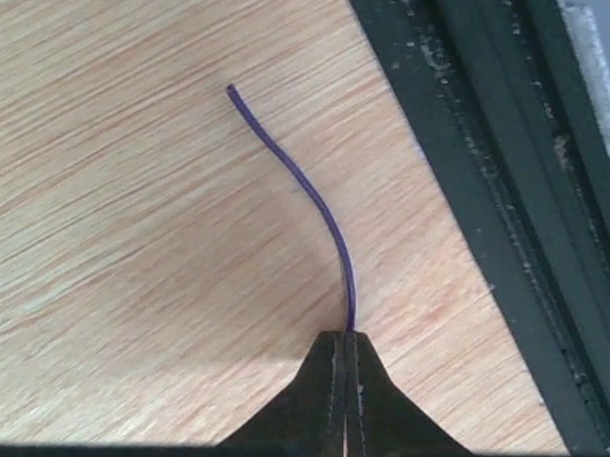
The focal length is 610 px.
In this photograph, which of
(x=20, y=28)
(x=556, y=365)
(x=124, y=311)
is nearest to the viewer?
(x=20, y=28)

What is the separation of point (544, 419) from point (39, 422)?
0.141 meters

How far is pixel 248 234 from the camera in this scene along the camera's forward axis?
0.450 feet

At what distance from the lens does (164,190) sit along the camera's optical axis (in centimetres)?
13.0

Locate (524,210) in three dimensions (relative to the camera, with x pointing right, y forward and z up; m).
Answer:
(0.059, 0.160, 0.005)

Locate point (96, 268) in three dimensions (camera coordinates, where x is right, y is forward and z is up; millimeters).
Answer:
(-44, 132, -9)

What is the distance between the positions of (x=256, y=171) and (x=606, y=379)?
14.0 centimetres

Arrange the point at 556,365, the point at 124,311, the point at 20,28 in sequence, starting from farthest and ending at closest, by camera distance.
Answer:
the point at 556,365 → the point at 124,311 → the point at 20,28

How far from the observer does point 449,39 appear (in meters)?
0.142

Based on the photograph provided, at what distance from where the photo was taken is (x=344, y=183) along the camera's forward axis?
0.139m

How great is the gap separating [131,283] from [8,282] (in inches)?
0.94

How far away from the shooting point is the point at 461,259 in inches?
6.01

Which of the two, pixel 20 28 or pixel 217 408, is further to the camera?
pixel 217 408

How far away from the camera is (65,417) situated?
141mm

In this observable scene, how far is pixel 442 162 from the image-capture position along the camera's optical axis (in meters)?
0.144

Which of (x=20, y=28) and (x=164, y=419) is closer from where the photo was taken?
(x=20, y=28)

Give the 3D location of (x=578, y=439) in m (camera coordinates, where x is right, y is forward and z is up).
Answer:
(0.091, 0.188, -0.070)

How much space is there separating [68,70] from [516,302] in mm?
123

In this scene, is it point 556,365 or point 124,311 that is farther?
point 556,365

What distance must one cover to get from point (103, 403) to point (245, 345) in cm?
3.5

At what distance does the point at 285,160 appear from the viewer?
134 millimetres

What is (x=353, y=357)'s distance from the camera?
0.119 metres
